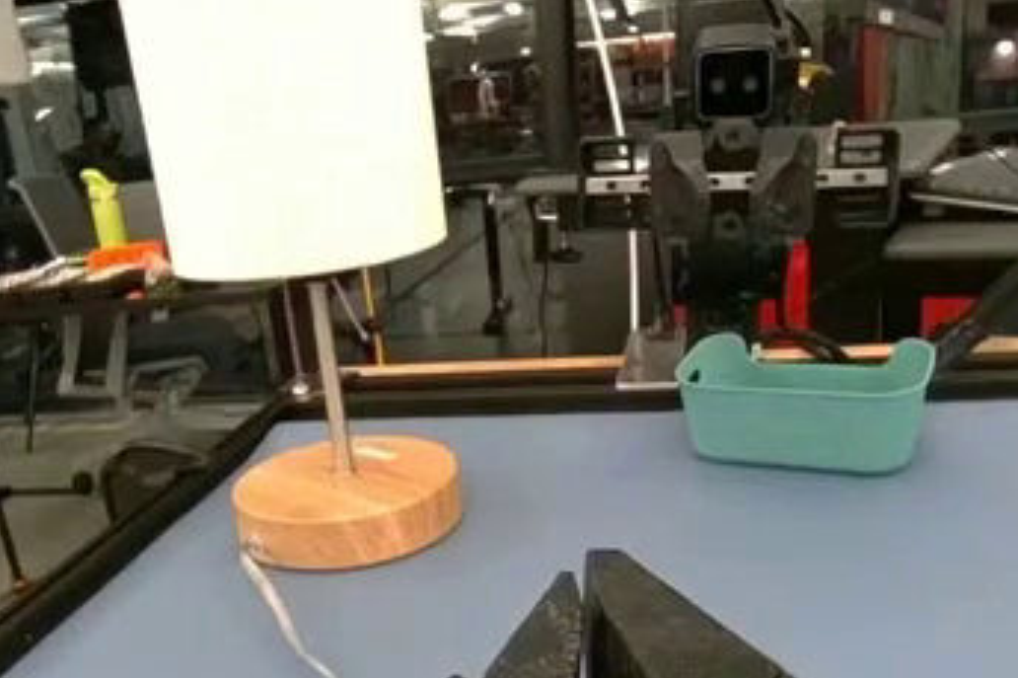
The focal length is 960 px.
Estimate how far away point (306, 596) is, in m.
0.521
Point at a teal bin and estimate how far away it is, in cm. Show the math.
Position in the image: (812, 415)
Edges: (684, 400), (920, 408)
Apparent span = √((920 - 684)² + (408 - 400)²) = 236 px
Physical span ≈ 14.4 cm
Depth = focal length × physical span / apparent span = 960 × 14.4 / 236 = 58.6 cm
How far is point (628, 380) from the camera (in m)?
0.779
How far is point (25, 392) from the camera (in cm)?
364.2
